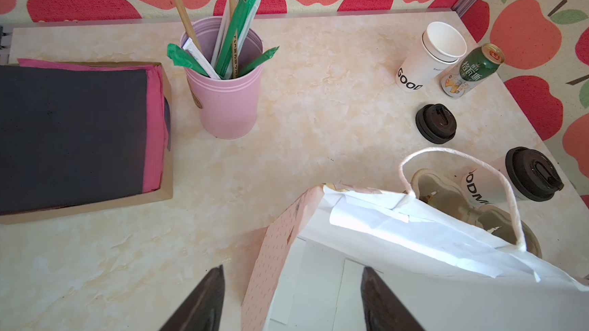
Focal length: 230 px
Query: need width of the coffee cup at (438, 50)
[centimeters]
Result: 7 cm
